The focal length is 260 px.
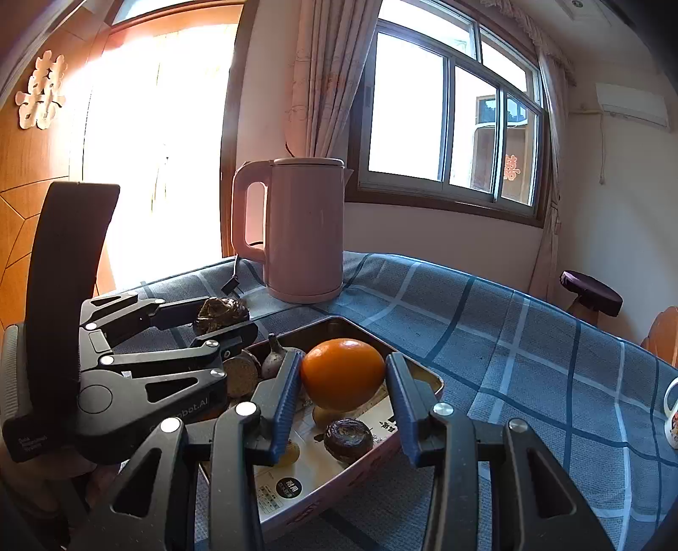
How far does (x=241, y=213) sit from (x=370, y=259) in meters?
0.255

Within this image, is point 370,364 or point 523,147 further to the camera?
point 523,147

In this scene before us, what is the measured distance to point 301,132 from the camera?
871 mm

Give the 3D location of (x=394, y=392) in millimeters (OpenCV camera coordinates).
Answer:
(21, 40, 97)

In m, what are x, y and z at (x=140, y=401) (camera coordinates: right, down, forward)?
(-0.079, 0.043, 0.072)

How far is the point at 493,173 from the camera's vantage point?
146.2 cm

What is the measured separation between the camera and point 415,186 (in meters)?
1.283

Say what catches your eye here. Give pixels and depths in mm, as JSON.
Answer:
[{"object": "orange", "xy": [343, 373], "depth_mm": 105}]

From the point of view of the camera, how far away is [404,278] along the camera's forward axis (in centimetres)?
44.6

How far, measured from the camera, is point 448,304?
391 millimetres

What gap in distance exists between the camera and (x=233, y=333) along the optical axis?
15.5 cm

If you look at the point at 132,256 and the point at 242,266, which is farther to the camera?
the point at 132,256

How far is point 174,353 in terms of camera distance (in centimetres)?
11.0

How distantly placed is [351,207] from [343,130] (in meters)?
0.362

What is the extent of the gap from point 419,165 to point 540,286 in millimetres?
1604

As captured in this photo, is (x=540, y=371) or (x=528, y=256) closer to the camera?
(x=540, y=371)

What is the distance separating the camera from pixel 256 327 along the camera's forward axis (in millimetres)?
173

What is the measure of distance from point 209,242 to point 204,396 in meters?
1.146
